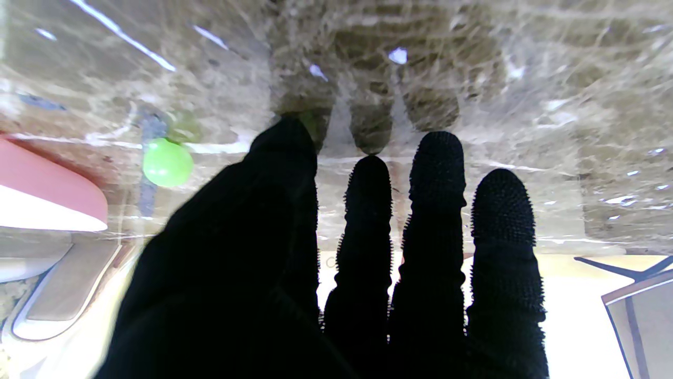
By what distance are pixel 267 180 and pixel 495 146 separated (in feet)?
0.314

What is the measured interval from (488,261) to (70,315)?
0.521 metres

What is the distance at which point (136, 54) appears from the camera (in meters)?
0.082

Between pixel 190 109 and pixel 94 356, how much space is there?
0.452m

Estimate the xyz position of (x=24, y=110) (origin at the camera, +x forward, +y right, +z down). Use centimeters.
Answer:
(10.9, -12.3, -3.2)

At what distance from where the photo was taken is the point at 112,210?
233mm

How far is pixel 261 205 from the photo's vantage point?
0.070m

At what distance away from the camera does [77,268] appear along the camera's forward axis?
0.417 metres

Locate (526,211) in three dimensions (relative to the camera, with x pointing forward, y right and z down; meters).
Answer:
(0.100, 0.065, 0.006)

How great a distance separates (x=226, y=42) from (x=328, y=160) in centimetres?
6.9

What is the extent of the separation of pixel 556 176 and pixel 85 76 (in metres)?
0.198

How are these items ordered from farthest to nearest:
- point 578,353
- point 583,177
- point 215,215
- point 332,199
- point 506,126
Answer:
1. point 578,353
2. point 332,199
3. point 583,177
4. point 506,126
5. point 215,215

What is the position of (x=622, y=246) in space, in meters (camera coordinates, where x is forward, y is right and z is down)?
(0.271, 0.271, 0.050)

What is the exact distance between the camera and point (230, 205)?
2.68 inches

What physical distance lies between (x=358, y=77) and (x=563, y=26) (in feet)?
0.172

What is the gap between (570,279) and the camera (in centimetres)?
35.3

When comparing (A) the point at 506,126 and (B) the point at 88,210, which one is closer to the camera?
(A) the point at 506,126

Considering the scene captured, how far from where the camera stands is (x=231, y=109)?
104 millimetres

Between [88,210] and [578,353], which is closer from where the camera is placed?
[88,210]

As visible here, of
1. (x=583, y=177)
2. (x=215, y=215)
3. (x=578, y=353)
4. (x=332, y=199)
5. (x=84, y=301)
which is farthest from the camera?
(x=84, y=301)

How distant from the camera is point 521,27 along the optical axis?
70mm

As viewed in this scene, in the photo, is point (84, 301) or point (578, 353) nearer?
point (578, 353)

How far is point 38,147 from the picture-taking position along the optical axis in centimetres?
13.6
